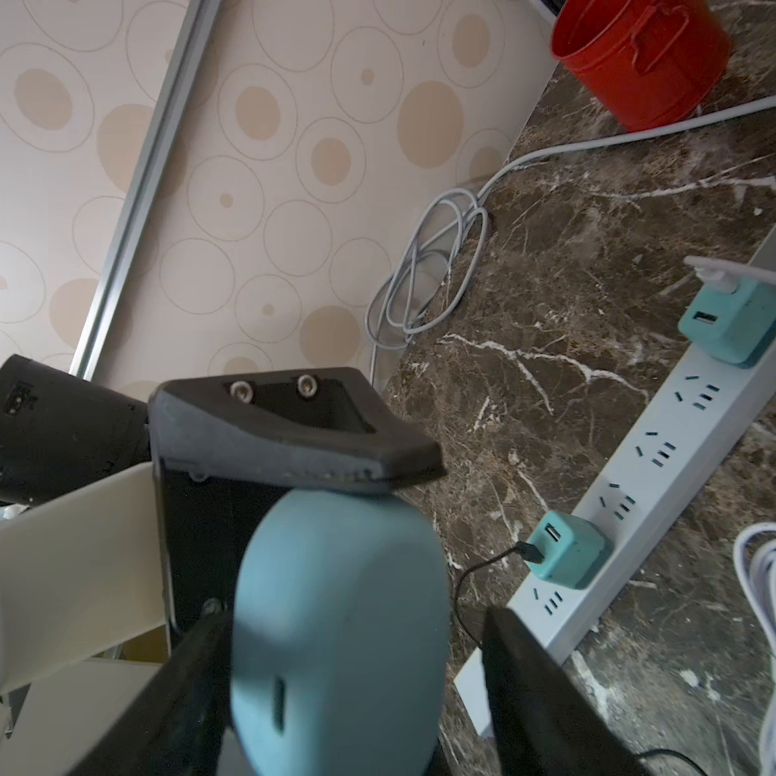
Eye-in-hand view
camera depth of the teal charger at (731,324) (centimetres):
23.9
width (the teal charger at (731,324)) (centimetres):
5.1
